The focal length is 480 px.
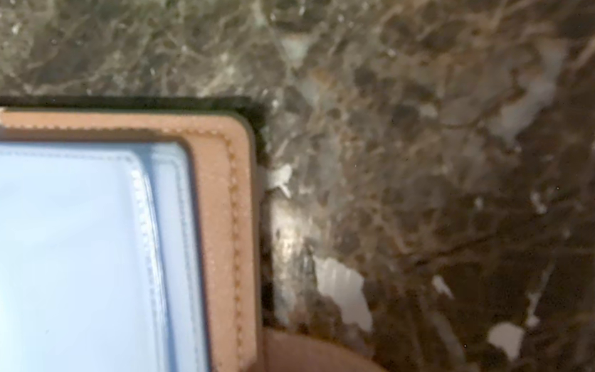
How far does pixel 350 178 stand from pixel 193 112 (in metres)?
0.031

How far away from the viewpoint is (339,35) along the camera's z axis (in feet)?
0.263

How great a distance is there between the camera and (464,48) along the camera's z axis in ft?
0.249

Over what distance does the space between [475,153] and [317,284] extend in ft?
0.121

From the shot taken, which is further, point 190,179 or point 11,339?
point 11,339

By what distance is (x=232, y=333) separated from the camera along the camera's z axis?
0.094 meters

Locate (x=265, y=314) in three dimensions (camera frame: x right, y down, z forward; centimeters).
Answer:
(-0.7, 2.4, 9.9)

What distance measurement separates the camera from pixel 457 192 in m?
0.082

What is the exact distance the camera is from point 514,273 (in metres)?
0.084

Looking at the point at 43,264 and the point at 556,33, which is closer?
the point at 556,33

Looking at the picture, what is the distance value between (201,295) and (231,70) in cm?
4.0

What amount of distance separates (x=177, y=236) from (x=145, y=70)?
0.031 meters

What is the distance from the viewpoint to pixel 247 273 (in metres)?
0.091

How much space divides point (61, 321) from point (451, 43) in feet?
0.305

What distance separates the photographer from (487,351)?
89 millimetres

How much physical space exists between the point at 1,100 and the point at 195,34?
0.052m

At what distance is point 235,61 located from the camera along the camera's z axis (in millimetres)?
86

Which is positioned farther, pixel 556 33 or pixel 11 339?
pixel 11 339

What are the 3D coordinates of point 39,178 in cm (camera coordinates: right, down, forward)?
(-5.3, -0.2, 9.5)

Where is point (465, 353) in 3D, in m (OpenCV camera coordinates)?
(0.029, 0.027, 0.090)

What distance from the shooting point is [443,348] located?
9.1 cm
